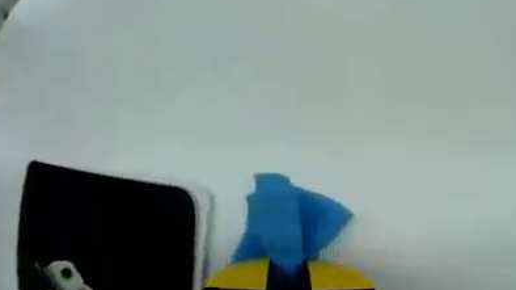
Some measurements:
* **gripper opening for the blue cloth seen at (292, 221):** 39 mm
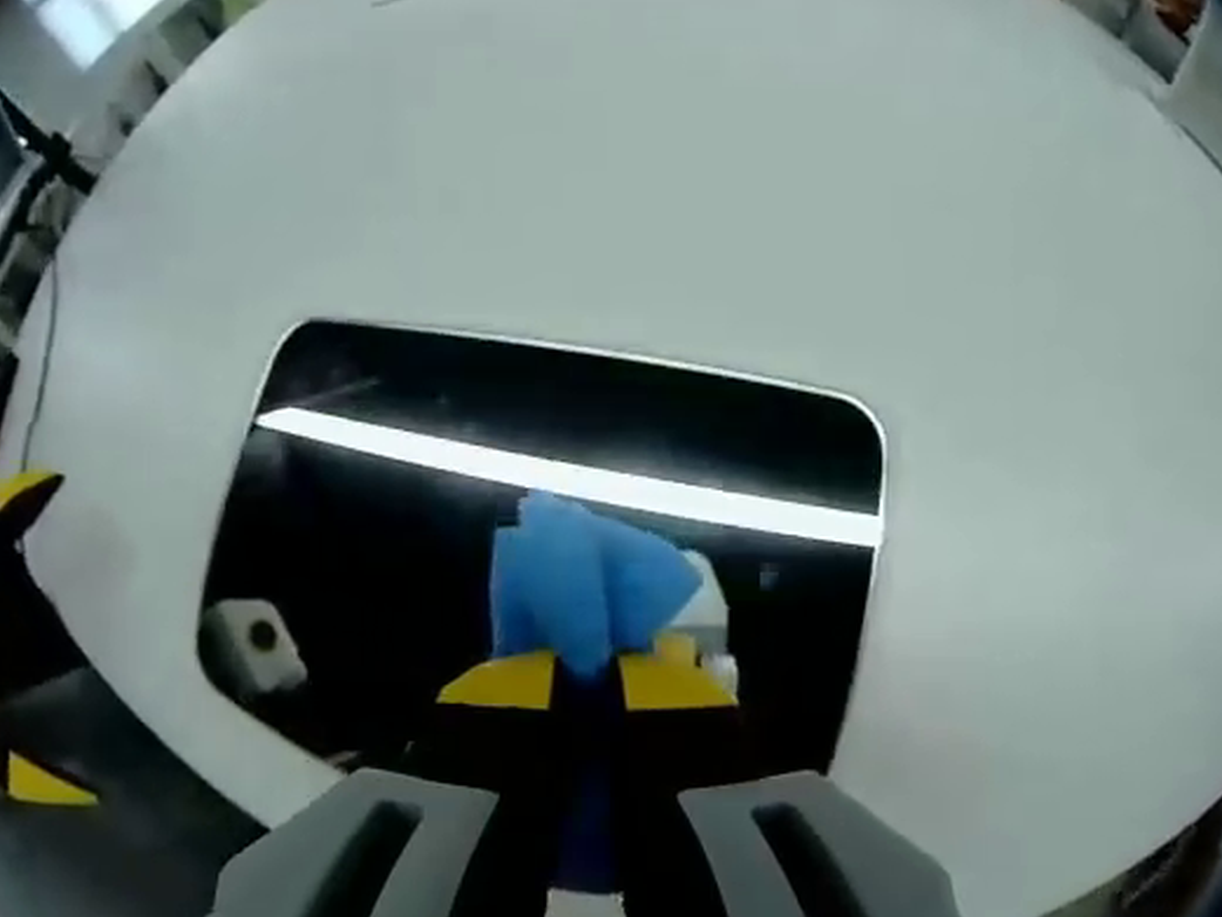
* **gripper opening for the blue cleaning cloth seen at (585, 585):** 45 mm
